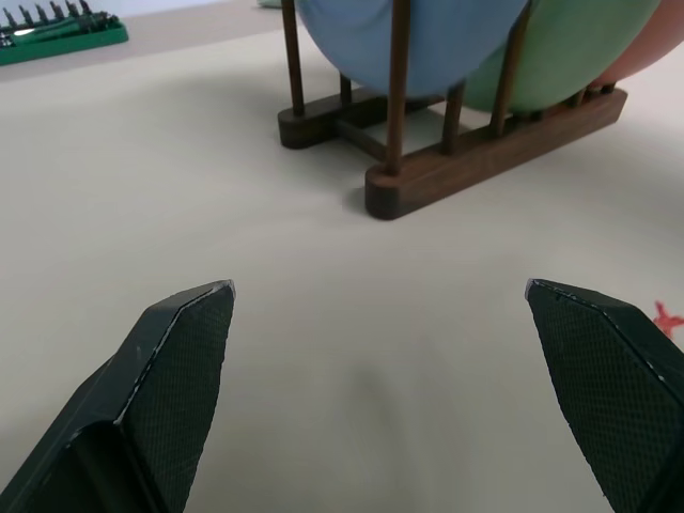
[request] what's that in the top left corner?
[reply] It's a green holder with a row of dark metal bits that look like screwdriver bits.
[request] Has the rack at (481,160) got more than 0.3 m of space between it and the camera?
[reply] no
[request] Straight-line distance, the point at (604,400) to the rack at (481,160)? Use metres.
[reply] About 0.188 m, straight-line.
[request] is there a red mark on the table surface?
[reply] Yes, there's a small red mark at the right edge, partly behind the gripper finger.
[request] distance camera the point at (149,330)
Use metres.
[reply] Roughly 0.069 m from the viewpoint.
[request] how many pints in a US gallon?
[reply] 8 pints
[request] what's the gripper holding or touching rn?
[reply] Nothing, the jaws are open with only bare tabletop between them.
